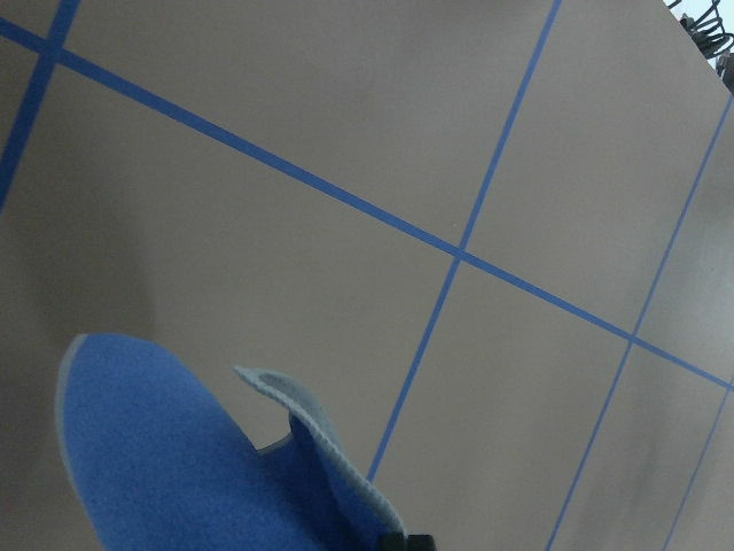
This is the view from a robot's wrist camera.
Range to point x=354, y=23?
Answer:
17.9 inches
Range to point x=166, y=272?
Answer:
16.5 inches
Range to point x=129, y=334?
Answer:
16.2 inches
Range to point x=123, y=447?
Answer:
9.6 inches
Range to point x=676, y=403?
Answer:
36.8 inches
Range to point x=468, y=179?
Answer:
22.2 inches
